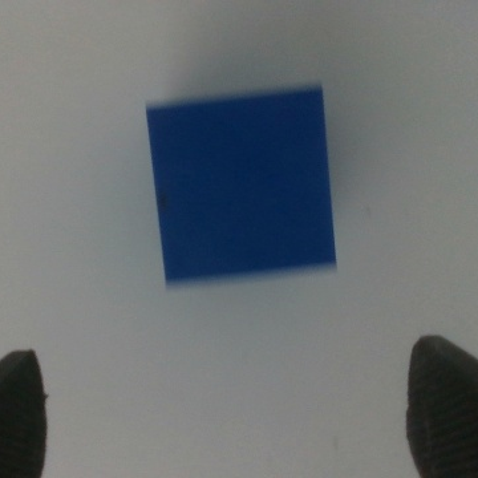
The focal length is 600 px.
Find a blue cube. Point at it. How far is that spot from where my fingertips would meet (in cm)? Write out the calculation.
Where the fingertips would meet: at (230, 396), depth ≈ 11.9 cm
Blue cube: at (239, 146), depth ≈ 16.9 cm
Forward = object depth − fingertip depth = 16.9 − 11.9 = 5.0 cm
Right of the fingertips ≈ 0.4 cm
Down from the fingertips ≈ -5.7 cm
Straight-line distance = √(forward² + right² + down²) = √(5.0² + 0.4² + (-5.7)²) = 7.6 cm
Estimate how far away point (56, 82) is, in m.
0.219
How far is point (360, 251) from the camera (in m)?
0.225
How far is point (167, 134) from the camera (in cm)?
17.0
